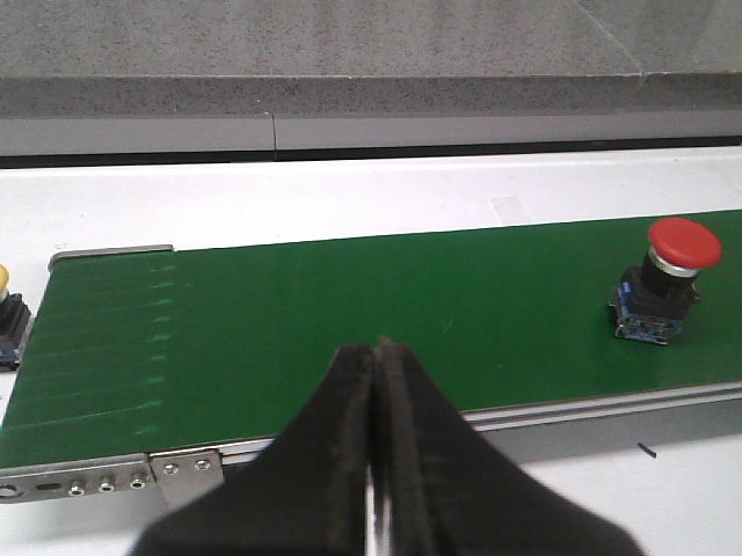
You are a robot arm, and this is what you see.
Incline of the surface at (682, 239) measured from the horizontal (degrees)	6
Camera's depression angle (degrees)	46
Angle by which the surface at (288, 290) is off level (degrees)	0
